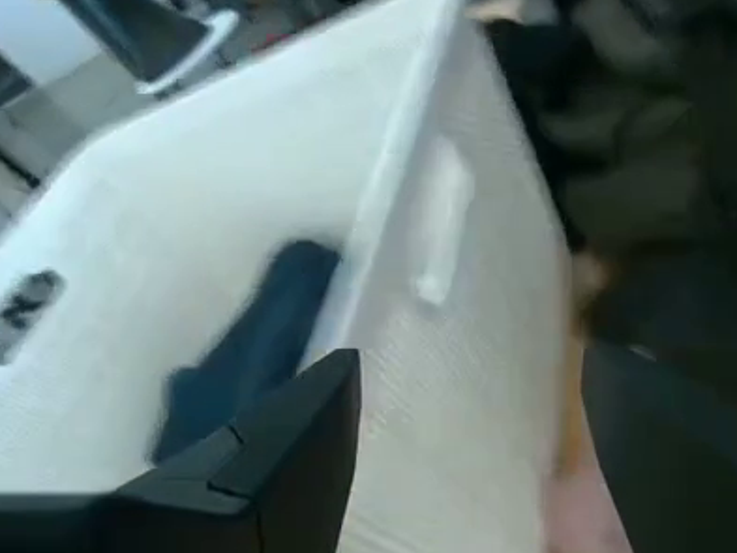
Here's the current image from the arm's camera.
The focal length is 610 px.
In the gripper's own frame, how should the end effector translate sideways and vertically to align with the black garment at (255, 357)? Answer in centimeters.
It's 12.8 cm to the left and 14.5 cm down.

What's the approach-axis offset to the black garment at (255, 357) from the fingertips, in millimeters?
That'd be 285 mm.

